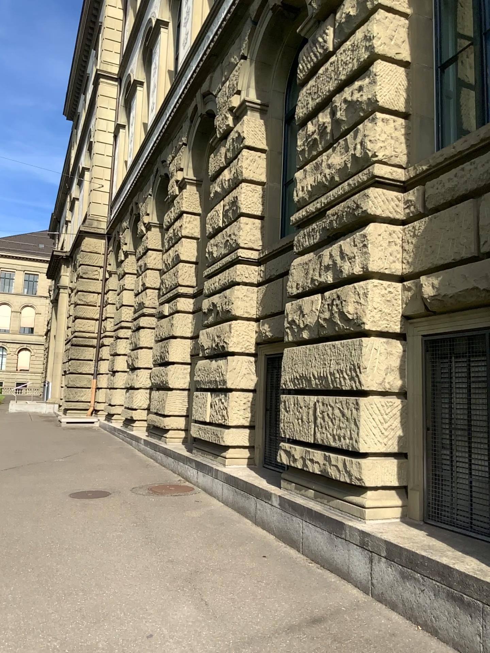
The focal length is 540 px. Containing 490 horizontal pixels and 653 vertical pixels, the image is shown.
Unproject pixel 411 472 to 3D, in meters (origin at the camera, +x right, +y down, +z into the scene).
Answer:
(1.40, 1.28, 4.54)

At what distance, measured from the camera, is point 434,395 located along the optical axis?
14.9 ft

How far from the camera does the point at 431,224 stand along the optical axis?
4508 mm

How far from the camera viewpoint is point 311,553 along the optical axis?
470 centimetres

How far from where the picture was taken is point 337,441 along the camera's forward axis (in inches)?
191

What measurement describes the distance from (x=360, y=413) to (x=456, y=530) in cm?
115

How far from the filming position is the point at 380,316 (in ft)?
15.1

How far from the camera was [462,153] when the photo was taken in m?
4.31

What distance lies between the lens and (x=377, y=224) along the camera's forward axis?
4781 mm

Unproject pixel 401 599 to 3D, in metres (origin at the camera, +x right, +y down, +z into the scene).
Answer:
(1.05, 1.89, 3.66)

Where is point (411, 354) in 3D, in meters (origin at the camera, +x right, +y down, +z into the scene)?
(1.44, 0.30, 4.68)

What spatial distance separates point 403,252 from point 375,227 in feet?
1.10

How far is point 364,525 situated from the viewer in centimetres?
423

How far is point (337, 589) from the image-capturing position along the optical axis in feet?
13.4
